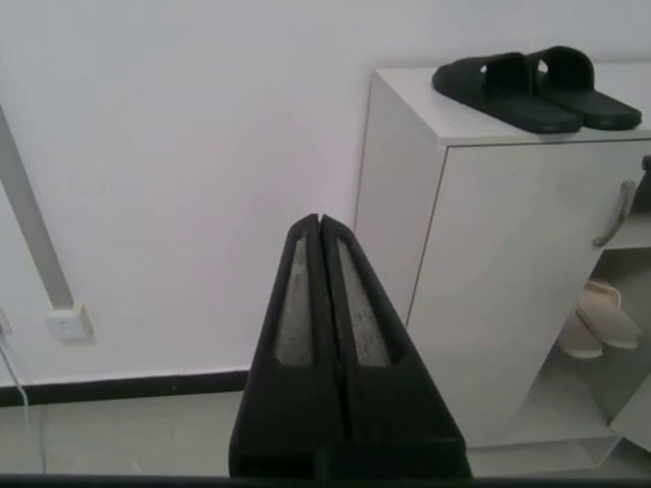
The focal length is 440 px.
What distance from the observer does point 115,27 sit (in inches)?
20.59

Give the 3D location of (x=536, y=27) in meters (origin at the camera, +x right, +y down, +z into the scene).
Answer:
(0.283, -0.294, 0.630)

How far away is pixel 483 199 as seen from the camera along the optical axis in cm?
44.7

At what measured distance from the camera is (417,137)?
0.460 meters

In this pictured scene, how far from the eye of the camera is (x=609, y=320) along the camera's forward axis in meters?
0.758

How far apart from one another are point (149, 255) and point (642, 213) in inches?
29.86

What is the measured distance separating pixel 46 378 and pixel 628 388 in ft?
3.456

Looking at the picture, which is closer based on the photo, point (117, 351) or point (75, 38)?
point (75, 38)

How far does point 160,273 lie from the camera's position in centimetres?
73.1

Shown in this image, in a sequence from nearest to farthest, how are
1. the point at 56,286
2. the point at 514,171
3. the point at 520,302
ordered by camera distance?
the point at 514,171 < the point at 520,302 < the point at 56,286

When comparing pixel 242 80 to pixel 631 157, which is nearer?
pixel 631 157

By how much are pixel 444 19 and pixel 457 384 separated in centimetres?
49.8

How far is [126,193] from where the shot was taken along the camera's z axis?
640mm

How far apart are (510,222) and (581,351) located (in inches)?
13.64

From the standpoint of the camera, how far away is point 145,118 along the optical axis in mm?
587

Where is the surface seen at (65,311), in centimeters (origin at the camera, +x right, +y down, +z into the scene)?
(-45.3, 11.7, 72.7)

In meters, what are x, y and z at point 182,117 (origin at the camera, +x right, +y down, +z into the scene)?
(-0.199, -0.175, 0.595)

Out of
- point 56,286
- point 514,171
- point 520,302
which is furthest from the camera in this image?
point 56,286

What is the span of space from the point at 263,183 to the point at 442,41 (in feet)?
1.034

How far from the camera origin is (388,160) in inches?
21.93

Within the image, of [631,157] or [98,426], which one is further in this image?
[98,426]

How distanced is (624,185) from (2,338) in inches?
37.99

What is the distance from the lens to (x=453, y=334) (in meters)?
0.568
